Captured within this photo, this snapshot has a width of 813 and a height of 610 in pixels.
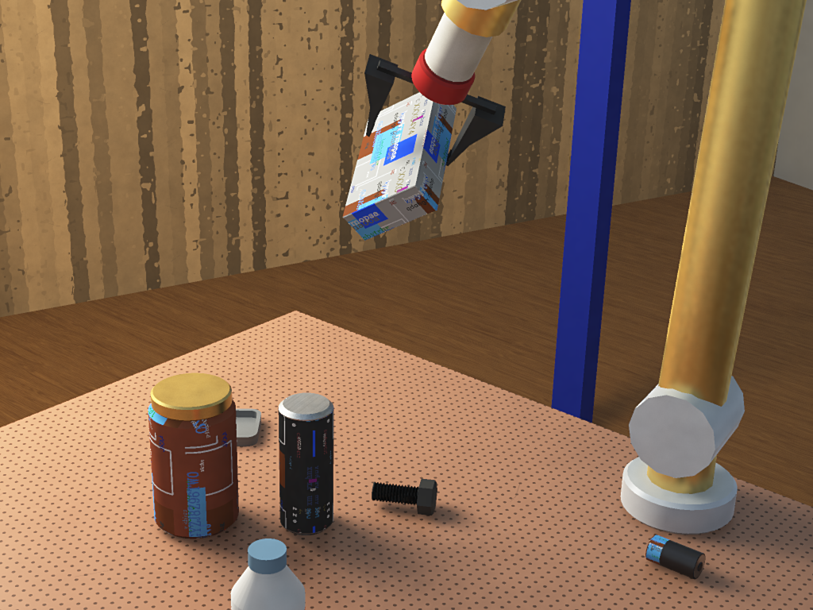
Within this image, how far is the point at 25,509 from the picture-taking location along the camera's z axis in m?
1.281

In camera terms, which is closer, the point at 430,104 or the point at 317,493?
the point at 317,493

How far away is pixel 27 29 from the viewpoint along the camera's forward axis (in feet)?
11.410

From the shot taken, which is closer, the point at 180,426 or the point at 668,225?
the point at 180,426

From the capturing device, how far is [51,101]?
140.95 inches

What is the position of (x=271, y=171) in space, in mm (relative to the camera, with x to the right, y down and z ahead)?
(-426, -421, 4027)

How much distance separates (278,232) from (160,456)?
2937 millimetres

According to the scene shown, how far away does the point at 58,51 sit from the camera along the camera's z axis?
354.2 cm

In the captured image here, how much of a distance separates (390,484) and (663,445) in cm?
27.7

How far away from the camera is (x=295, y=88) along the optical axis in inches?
156.26

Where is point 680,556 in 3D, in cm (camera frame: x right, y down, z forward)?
(25.8, 23.6, 119.4)

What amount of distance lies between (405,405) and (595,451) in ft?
0.775

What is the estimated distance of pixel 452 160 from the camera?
52.79 inches

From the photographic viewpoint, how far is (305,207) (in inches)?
162.84

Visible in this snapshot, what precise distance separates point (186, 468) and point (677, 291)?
0.497 meters

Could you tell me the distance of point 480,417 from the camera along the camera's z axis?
149.1 cm
